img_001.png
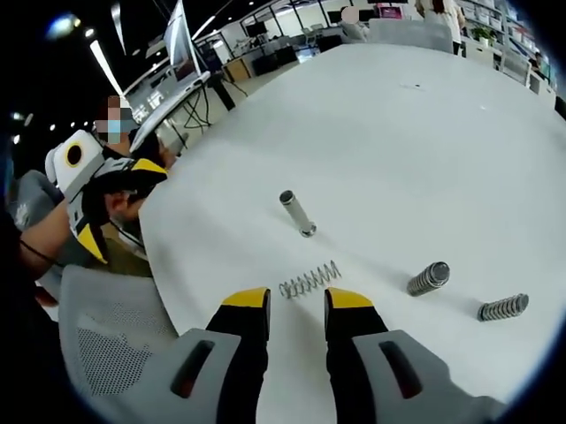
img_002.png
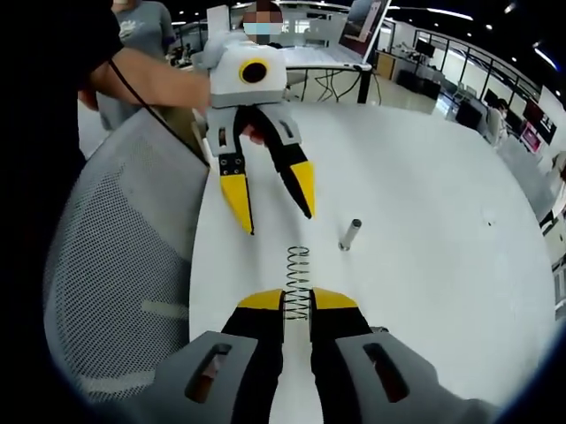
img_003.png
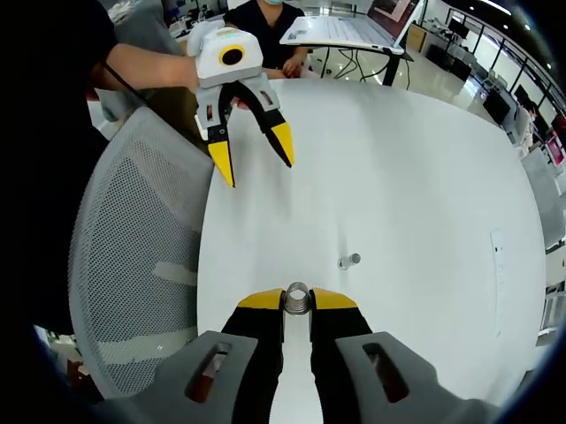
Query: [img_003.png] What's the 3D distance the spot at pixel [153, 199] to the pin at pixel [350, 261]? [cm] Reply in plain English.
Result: The 3D distance between the spot at pixel [153, 199] and the pin at pixel [350, 261] comes to 26 cm.
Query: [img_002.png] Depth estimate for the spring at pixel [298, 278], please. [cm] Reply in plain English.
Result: The distance from the camera to the spring at pixel [298, 278] is 21 cm.
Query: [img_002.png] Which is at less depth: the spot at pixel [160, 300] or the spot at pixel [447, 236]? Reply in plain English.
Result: Measured from the camera, the closer of the spot at pixel [160, 300] and the spot at pixel [447, 236] is the spot at pixel [160, 300].
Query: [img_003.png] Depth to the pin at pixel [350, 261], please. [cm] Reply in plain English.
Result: The pin at pixel [350, 261] lies at roughly 18 cm from the camera.
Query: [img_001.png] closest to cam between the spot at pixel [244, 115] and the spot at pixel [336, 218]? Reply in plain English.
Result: Of the spot at pixel [244, 115] and the spot at pixel [336, 218], the one in front from the camera's view is the spot at pixel [336, 218].
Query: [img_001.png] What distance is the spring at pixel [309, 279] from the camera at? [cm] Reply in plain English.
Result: The depth of the spring at pixel [309, 279] is 15 cm.
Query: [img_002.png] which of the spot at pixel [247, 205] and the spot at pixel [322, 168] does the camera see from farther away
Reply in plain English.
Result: For the spot at pixel [247, 205] versus the spot at pixel [322, 168], the deeper object is the spot at pixel [322, 168].
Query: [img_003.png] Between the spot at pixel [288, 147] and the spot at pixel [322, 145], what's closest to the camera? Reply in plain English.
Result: Of the spot at pixel [322, 145] and the spot at pixel [288, 147], the one nearer the lens is the spot at pixel [288, 147].
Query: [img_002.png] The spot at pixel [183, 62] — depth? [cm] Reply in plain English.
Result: Along the camera's viewing axis, the spot at pixel [183, 62] is 142 cm out.
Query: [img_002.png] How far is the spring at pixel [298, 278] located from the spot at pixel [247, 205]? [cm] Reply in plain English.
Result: The Euclidean distance from the spring at pixel [298, 278] to the spot at pixel [247, 205] measures 12 cm.
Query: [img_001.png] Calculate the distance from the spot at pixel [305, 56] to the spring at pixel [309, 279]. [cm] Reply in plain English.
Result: Measured point to point, the spot at pixel [305, 56] and the spring at pixel [309, 279] are 570 cm apart.
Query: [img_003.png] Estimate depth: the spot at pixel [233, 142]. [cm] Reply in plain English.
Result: Along the camera's viewing axis, the spot at pixel [233, 142] is 33 cm out.
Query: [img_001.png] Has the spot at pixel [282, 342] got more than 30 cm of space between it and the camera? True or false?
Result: false
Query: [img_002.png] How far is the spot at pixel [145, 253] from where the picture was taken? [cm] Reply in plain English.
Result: The depth of the spot at pixel [145, 253] is 18 cm.
